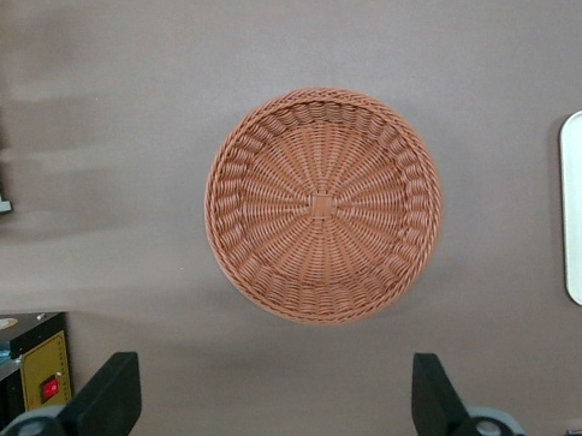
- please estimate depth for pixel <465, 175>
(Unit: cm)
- I'd say 61.3 centimeters.
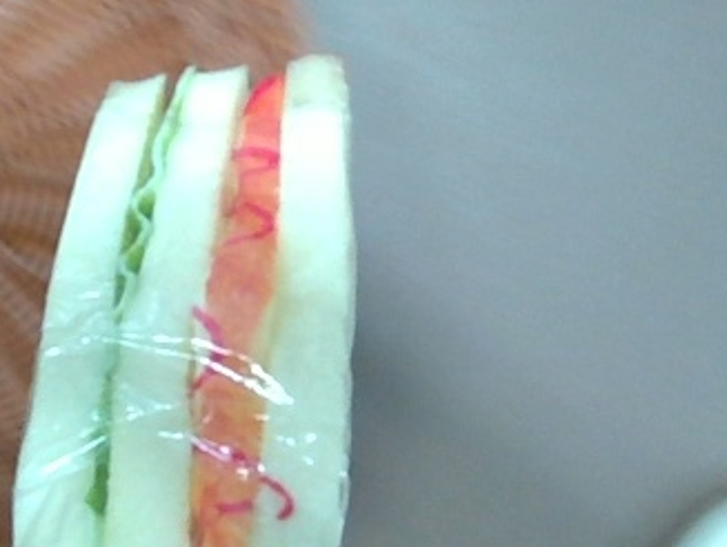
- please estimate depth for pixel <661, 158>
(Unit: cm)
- I'd say 33.0 centimeters.
